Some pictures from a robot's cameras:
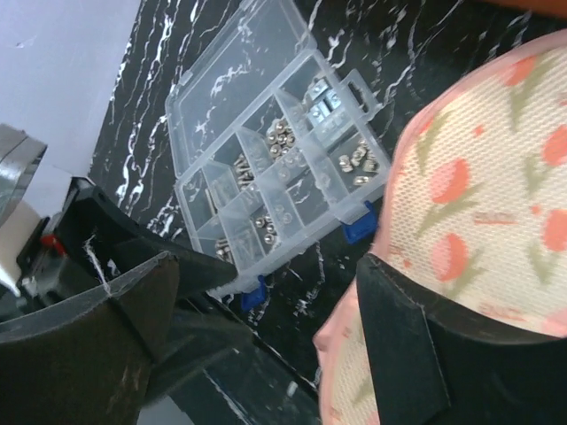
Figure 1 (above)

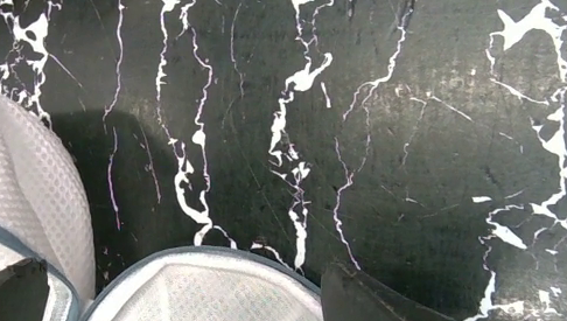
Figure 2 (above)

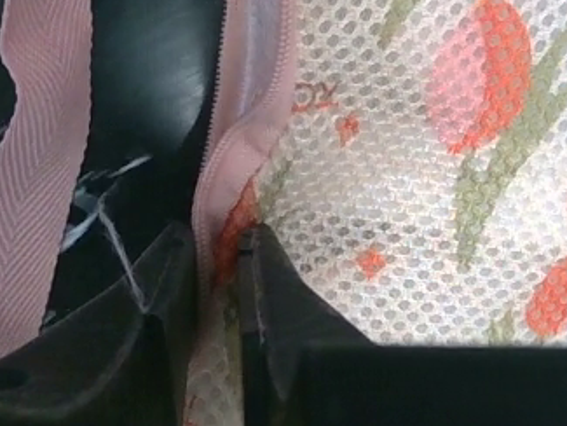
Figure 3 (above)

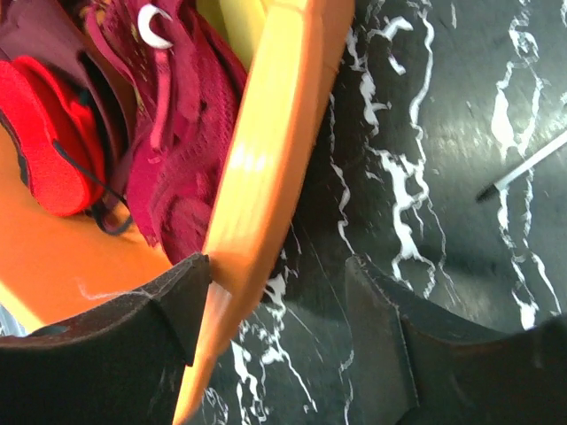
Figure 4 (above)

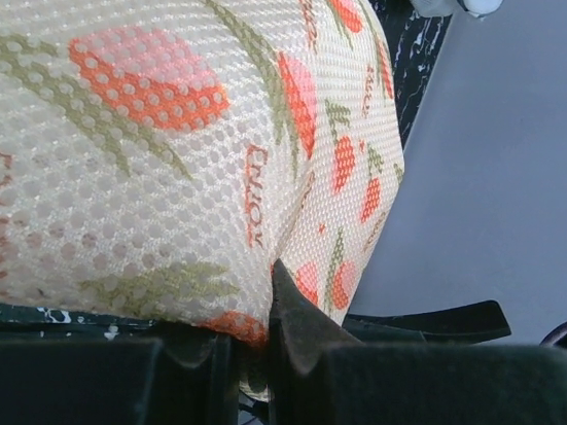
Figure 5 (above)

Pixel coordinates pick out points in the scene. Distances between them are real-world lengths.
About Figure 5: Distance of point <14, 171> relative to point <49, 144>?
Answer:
The distance is about 7mm.
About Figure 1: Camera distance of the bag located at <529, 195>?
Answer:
I'd estimate 209mm.
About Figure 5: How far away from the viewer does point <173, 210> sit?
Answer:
It's about 80mm away.
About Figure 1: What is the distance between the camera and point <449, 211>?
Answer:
I'd estimate 234mm.
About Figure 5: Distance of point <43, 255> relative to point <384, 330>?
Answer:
Around 232mm, point to point.
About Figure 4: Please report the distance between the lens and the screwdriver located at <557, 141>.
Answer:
Looks like 176mm.
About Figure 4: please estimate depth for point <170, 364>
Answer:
About 100mm from the camera.
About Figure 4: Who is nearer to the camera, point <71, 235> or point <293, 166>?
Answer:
Point <293, 166> is closest.
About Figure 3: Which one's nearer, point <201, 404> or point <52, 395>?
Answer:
That's point <52, 395>.
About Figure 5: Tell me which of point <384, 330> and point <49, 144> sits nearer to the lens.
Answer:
Point <49, 144> is the nearer one.
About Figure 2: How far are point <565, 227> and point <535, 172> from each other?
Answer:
Best guess: 22mm.
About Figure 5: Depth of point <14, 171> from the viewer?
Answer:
Maybe 67mm.
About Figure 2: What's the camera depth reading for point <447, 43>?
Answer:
Roughly 210mm.
